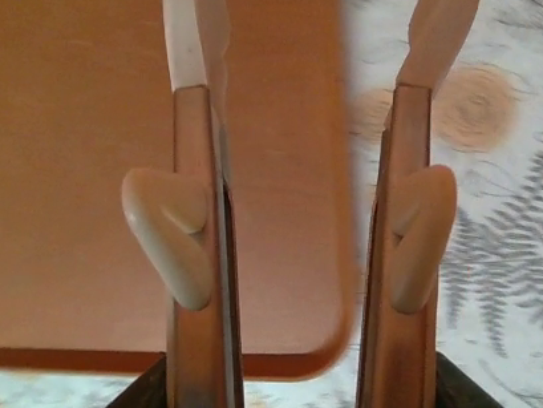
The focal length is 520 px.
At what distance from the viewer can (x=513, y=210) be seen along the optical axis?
9.28 inches

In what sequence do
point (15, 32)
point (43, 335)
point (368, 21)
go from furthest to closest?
1. point (43, 335)
2. point (15, 32)
3. point (368, 21)

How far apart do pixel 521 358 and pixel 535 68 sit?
136mm

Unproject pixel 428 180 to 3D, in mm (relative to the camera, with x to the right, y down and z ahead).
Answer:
(25, -4, 80)

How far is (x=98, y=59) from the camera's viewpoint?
0.271 m

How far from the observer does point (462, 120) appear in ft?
0.773

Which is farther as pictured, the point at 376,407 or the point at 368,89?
the point at 368,89

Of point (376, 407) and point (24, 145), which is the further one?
point (24, 145)

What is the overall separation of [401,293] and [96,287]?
24.6 cm

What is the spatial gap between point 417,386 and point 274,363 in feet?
0.663

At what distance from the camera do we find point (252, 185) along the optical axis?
0.260 meters

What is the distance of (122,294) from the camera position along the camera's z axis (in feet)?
0.947

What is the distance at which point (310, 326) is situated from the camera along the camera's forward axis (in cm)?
26.4

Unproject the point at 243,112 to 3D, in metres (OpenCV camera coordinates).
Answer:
(-0.014, -0.045, 0.256)

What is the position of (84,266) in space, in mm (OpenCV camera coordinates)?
(-105, 35, 292)

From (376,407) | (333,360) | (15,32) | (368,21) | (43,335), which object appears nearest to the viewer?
(376,407)

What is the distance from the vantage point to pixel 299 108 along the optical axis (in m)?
0.249

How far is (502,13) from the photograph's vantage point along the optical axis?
8.85 inches

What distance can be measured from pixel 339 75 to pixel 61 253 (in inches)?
7.14

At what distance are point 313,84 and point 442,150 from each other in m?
0.068

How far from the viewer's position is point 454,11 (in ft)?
0.318

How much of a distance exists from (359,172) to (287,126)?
1.61 inches

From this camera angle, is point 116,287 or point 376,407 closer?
point 376,407
